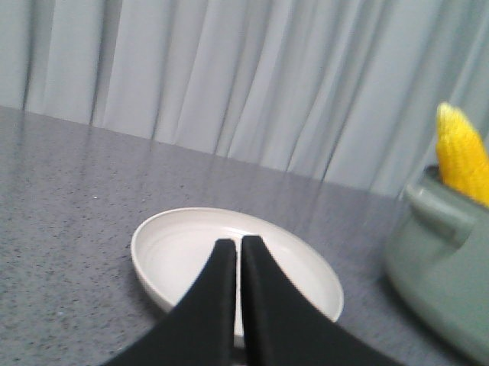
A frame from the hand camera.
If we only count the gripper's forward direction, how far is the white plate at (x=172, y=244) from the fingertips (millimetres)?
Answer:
Approximately 223 millimetres.
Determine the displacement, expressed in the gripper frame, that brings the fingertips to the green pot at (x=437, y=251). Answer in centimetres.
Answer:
Shift 19.0 centimetres to the right, 13.4 centimetres down and 20.1 centimetres forward.
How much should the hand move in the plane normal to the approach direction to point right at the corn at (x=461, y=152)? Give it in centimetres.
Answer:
To line the gripper up with the corn at (x=461, y=152) in its own frame, it should move 22.3 centimetres to the right and 5.2 centimetres down.
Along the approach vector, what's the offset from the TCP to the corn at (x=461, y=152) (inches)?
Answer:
The corn at (x=461, y=152): 9.8 inches.
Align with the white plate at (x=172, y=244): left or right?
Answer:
The answer is left.
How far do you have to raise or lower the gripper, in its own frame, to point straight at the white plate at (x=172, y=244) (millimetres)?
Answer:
It's 139 millimetres down.
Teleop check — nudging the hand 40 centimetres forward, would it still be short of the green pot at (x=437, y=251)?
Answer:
Nope.
